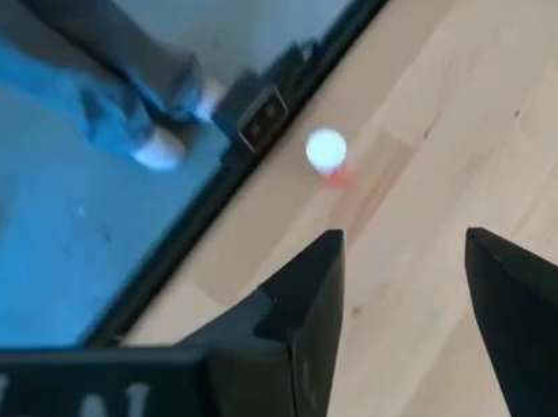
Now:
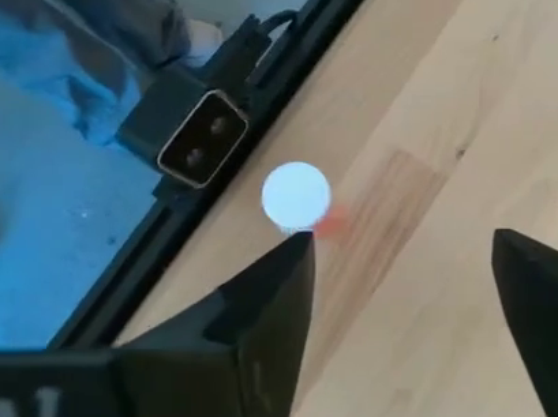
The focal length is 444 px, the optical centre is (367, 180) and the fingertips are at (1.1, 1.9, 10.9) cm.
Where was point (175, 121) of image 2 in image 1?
[249, 106]
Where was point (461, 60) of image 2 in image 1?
[430, 73]
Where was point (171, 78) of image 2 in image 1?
[247, 76]
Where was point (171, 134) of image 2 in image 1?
[243, 112]
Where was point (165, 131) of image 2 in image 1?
[243, 112]
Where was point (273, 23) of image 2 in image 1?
[304, 45]
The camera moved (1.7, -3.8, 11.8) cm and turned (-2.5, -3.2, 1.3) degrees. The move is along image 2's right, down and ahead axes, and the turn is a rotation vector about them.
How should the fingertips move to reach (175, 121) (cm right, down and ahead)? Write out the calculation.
In image 1: (249, 106)
Lens distortion: small
With the camera's turn undone = (249, 106) rotated by (2.5, 3.2, -1.3) degrees = (273, 89)
Parallax in x = 273 - 175 = 98 px
Pixels from centre = 273 - 367 = -94 px
Depth = (focal length · move right - pixels from centre · move ahead) / parallax = (444 · 1.7 - (-94) · 11.8) / 98 = (754.8 - (-1109.2)) / 98 = 1864 / 98 = 19.0 cm
Right of the camera = (x - centre x) · depth / focal length = (175 - 367) · 19.0 / 444 = -8.2 cm
Down from the camera = (y - centre y) · depth / focal length = (121 - 180) · 19.0 / 444 = -2.5 cm
From the fingertips = (right, down, depth) - fingertips = (-8.2, -2.5, 19.0) - (1.1, 1.9, 10.9) = (-9.3, -4.4, 8.1) cm
Is that point where the fingertips would close? no
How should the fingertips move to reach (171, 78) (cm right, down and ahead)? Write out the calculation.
In image 1: (247, 76)
Lens distortion: small
With the camera's turn undone = (247, 76) rotated by (2.5, 3.2, -1.3) degrees = (270, 59)
Parallax in x = 270 - 171 = 99 px
Pixels from centre = 270 - 367 = -97 px
Depth = (focal length · move right - pixels from centre · move ahead) / parallax = (444 · 1.7 - (-97) · 11.8) / 99 = (754.8 - (-1144.6)) / 99 = 1899.4 / 99 = 19.2 cm
Right of the camera = (x - centre x) · depth / focal length = (171 - 367) · 19.2 / 444 = -8.5 cm
Down from the camera = (y - centre y) · depth / focal length = (78 - 180) · 19.2 / 444 = -4.4 cm
From the fingertips = (right, down, depth) - fingertips = (-8.5, -4.4, 19.2) - (1.1, 1.9, 10.9) = (-9.6, -6.3, 8.3) cm
Is that point where the fingertips would close? no
